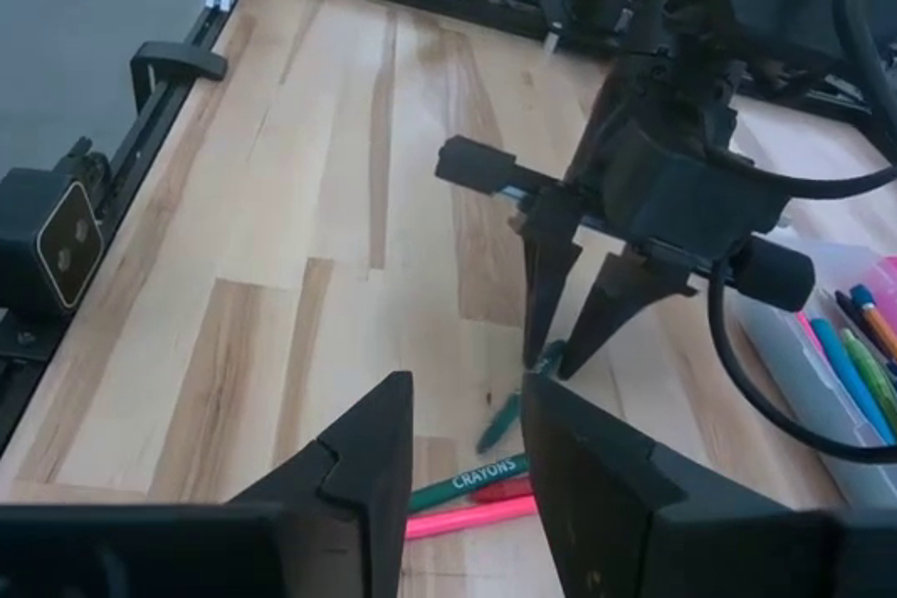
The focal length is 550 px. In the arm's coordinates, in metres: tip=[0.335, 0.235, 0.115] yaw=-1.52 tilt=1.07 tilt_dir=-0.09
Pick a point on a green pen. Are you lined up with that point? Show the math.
Green pen: pixel (466, 482)
Spot straight below the gripper: (355, 565)
Gap right in the image ≈ 0.046 m
Gap up in the image ≈ 0.035 m
Image right, in the arm's axes = (cos(yaw), sin(yaw)) = (cos(-1.52), sin(-1.52)) = (0.051, -0.999)
Image up, in the arm's axes = (-sin(yaw), cos(yaw)) = (0.999, 0.051)
Move = gap right × image right + gap up × image up = 0.046 × (0.051, -0.999) + 0.035 × (0.999, 0.051) = (0.037, -0.044) m
Goal = tip + move = (0.335, 0.235) + (0.037, -0.044) = (0.372, 0.191) m
Length of the move = √(0.037² + (-0.044)²) = 0.057 m
Lined up (within 0.02 m)? 0.057 ≥ 0.02, so no
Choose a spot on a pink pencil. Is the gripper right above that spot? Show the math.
Pink pencil: pixel (439, 523)
Spot straight below the gripper: (355, 565)
Gap right in the image ≈ 0.033 m
Gap up in the image ≈ 0.016 m
Image right, in the arm's axes = (cos(yaw), sin(yaw)) = (cos(-1.52), sin(-1.52)) = (0.051, -0.999)
Image up, in the arm's axes = (-sin(yaw), cos(yaw)) = (0.999, 0.051)
Move = gap right × image right + gap up × image up = 0.033 × (0.051, -0.999) + 0.016 × (0.999, 0.051) = (0.018, -0.032) m
Goal = tip + move = (0.335, 0.235) + (0.018, -0.032) = (0.353, 0.203) m
Length of the move = √(0.018² + (-0.032)²) = 0.037 m
Lined up (within 0.02 m)? 0.037 ≥ 0.02, so no
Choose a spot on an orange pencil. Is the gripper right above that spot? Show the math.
Orange pencil: pixel (860, 294)
Spot straight below the gripper: (355, 565)
Gap right in the image ≈ 0.351 m
Gap up in the image ≈ 0.196 m
Image right, in the arm's axes = (cos(yaw), sin(yaw)) = (cos(-1.52), sin(-1.52)) = (0.051, -0.999)
Image up, in the arm's axes = (-sin(yaw), cos(yaw)) = (0.999, 0.051)
Move = gap right × image right + gap up × image up = 0.351 × (0.051, -0.999) + 0.196 × (0.999, 0.051) = (0.214, -0.341) m
Goal = tip + move = (0.335, 0.235) + (0.214, -0.341) = (0.549, -0.106) m
Length of the move = √(0.214² + (-0.341)²) = 0.403 m
Lined up (within 0.02 m)? 0.403 ≥ 0.02, so no
